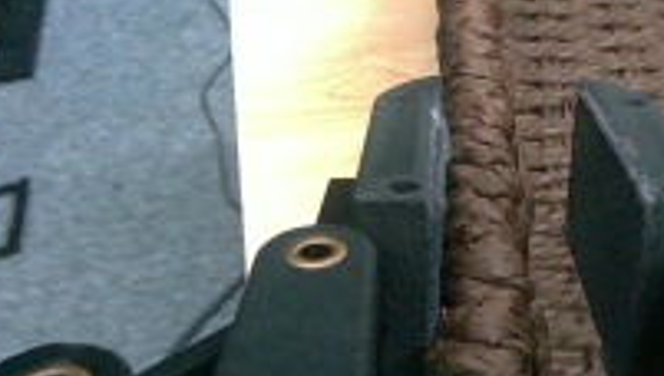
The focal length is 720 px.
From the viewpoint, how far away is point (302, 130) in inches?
9.60

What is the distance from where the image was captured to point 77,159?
1.08m

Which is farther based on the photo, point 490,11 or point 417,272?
point 490,11

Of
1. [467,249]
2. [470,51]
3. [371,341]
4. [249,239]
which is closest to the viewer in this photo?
[371,341]

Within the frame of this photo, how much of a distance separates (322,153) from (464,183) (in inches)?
5.75

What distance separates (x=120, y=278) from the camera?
95.6cm

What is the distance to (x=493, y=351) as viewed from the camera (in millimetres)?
77

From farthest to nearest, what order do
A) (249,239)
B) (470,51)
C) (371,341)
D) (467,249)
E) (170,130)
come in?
(170,130), (249,239), (470,51), (467,249), (371,341)

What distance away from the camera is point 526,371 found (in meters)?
0.08

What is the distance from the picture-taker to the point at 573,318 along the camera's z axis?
0.18 metres

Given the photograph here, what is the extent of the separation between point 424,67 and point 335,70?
3.2 centimetres

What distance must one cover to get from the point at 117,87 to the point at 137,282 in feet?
1.16

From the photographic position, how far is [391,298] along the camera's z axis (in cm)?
8.1

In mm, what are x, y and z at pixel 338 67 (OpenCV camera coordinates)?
(3, -44, 259)

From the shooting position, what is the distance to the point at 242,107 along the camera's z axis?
25.4 cm

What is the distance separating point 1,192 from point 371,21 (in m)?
0.92

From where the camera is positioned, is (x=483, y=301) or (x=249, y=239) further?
(x=249, y=239)

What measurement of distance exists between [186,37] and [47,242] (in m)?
0.40

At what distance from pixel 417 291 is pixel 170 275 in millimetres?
896

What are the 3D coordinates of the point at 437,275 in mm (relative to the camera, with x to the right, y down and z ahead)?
(13, 10, 84)

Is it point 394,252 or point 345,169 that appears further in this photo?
point 345,169

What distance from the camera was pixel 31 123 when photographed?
1.14 metres

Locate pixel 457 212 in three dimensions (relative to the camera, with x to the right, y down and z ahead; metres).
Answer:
(0.016, 0.003, 0.090)
